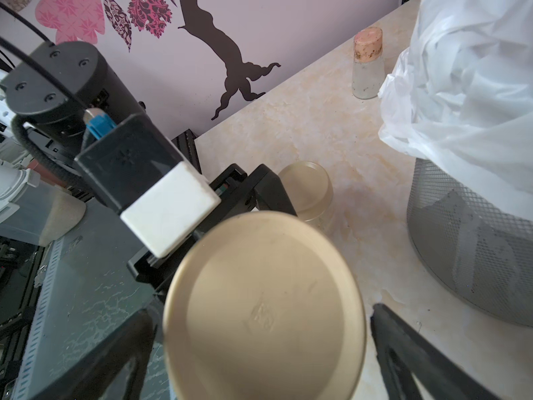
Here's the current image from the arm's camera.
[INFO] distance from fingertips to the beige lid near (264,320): 0.6 cm
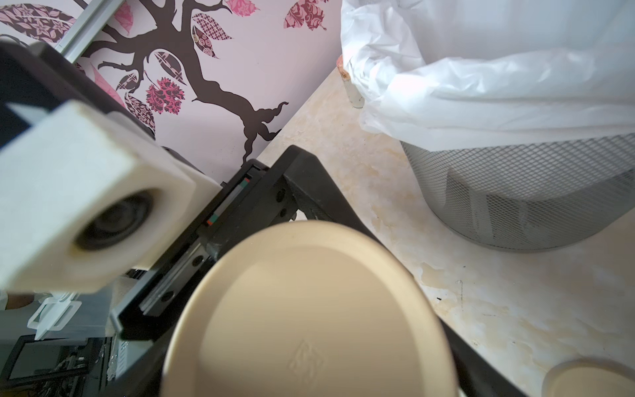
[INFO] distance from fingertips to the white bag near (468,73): 12.2 cm
